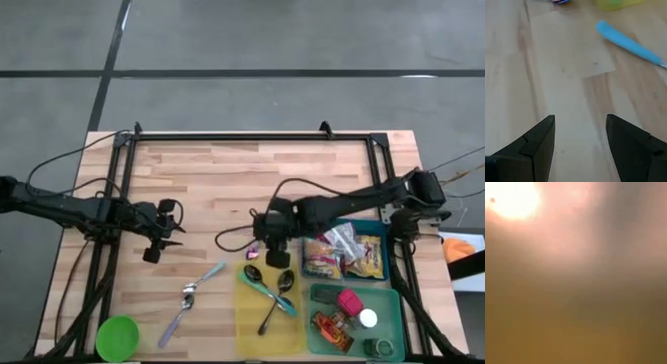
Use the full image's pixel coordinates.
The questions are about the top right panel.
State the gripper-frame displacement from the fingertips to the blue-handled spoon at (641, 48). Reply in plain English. To get to the blue-handled spoon at (641, 48): 7.6 cm to the right, 3.9 cm up and 9.9 cm forward.
